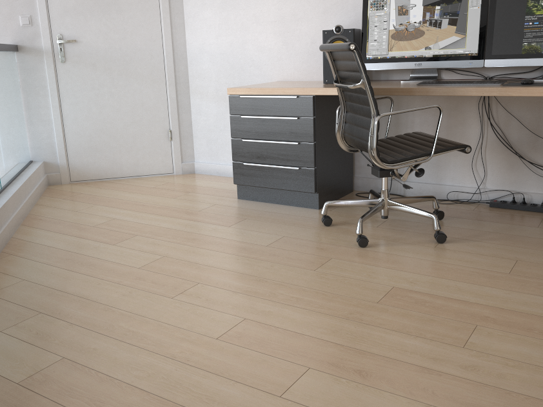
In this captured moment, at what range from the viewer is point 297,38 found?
156 inches

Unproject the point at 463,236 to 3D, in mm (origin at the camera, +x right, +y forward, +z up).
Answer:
(987, 2987, -167)

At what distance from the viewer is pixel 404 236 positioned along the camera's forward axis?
9.91 ft

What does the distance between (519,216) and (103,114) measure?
3.09 meters

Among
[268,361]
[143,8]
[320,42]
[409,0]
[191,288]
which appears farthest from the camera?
[143,8]

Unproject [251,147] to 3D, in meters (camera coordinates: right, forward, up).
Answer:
(-0.13, 3.67, 0.36)

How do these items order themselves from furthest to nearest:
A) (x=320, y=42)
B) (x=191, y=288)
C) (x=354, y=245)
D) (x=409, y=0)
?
(x=320, y=42), (x=409, y=0), (x=354, y=245), (x=191, y=288)

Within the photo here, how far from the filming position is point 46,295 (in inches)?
95.8

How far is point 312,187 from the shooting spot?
11.5ft

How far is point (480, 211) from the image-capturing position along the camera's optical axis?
3395 mm

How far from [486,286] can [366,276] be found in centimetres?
49

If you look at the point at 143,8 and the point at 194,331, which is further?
the point at 143,8

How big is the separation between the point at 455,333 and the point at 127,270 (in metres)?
1.48

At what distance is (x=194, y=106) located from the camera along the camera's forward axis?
461 centimetres

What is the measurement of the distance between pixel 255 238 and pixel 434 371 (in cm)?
145

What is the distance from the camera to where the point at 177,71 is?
4.54m

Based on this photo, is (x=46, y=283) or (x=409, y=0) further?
(x=409, y=0)

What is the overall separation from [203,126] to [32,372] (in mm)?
3018

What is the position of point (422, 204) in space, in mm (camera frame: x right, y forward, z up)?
(937, 3587, -6)

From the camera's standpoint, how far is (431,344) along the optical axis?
1935 mm

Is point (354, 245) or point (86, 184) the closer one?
point (354, 245)

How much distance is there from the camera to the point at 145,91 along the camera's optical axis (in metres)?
4.52

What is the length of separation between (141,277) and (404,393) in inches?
53.3
